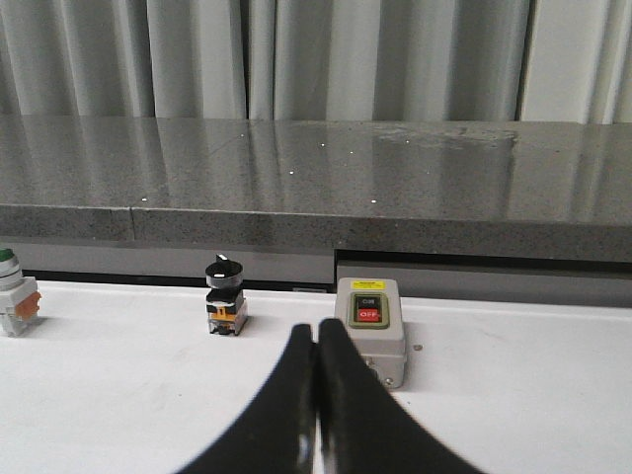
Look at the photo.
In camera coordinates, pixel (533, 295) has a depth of 52.4 cm.
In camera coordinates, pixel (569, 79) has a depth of 102.1 cm.
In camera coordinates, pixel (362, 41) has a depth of 104.9 cm.
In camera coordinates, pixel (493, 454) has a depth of 33.7 cm.
